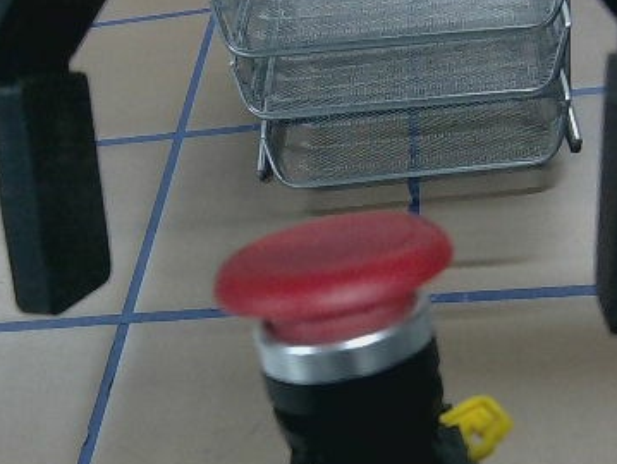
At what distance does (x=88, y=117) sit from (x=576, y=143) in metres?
0.610

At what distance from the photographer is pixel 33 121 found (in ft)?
0.409

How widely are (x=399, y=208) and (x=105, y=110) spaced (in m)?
0.370

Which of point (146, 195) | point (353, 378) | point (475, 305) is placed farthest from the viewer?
point (146, 195)

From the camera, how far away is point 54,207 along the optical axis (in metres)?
0.131

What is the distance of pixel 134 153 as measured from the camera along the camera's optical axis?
2.677 ft

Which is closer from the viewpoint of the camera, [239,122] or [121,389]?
[121,389]

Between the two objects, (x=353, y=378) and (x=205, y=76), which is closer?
(x=353, y=378)

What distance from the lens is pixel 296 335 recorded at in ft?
0.392

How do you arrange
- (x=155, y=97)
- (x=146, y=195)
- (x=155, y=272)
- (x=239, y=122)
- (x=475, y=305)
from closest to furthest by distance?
1. (x=475, y=305)
2. (x=155, y=272)
3. (x=146, y=195)
4. (x=239, y=122)
5. (x=155, y=97)

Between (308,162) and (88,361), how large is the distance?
264 millimetres

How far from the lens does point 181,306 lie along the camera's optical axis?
0.661 m

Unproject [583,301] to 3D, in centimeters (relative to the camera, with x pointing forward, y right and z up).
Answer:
(58.6, 20.4, -5.2)

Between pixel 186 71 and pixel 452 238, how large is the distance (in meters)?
0.400

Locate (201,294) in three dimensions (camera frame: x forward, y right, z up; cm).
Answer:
(66.5, -8.9, -5.2)

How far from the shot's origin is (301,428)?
0.126 m

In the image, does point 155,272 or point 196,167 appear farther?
point 196,167

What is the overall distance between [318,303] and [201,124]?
0.731m

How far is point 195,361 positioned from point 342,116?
29.0cm

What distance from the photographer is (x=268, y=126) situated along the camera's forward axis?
29.95 inches

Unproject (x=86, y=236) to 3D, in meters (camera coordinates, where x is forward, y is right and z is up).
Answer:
(0.141, -0.039, -0.001)

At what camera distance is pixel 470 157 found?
0.702 metres

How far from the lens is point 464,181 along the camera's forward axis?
69.8cm
